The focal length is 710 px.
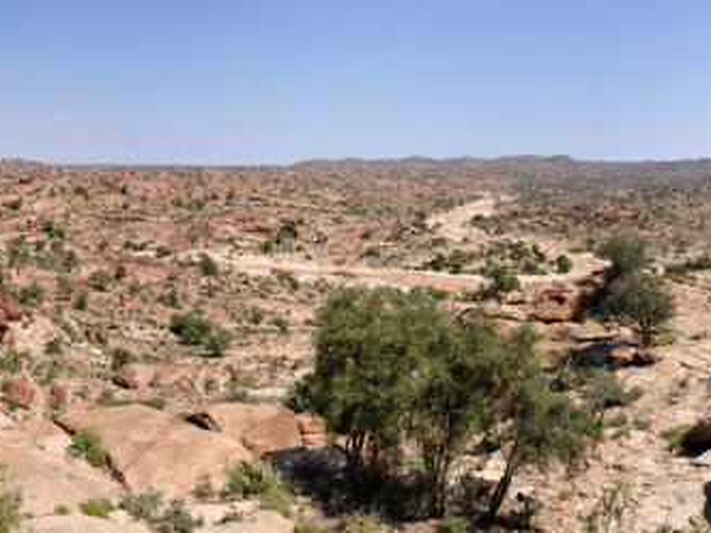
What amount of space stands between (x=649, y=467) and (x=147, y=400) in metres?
16.8

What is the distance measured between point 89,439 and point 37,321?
1373 cm

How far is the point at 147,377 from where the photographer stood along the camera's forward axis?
2956 cm

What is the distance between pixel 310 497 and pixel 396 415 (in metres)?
3.48

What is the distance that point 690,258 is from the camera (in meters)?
74.2

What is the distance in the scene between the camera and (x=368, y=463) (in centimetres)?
1913

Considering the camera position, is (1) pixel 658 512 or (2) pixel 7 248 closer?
(1) pixel 658 512

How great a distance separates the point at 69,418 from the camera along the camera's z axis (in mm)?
20253

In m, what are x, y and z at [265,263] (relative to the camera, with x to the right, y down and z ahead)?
(-9.23, -0.32, 68.95)

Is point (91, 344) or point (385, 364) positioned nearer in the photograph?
point (385, 364)

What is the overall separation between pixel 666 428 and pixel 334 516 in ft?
35.7

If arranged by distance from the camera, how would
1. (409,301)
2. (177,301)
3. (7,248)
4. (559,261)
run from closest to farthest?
(409,301), (177,301), (7,248), (559,261)

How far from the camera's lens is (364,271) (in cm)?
6754

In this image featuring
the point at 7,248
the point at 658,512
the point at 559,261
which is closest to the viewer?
the point at 658,512

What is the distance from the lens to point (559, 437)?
15.3 meters

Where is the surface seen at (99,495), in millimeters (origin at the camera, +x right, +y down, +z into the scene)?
(-5870, 5217, 15424)

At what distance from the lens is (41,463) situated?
16392 millimetres

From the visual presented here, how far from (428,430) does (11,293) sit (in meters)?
27.4

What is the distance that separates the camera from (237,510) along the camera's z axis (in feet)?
52.9

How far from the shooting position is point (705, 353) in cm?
3022

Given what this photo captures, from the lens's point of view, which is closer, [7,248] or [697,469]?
[697,469]

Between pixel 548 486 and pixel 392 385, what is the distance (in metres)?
4.87

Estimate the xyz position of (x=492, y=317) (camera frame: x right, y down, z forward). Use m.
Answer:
(6.61, 2.53, 36.66)
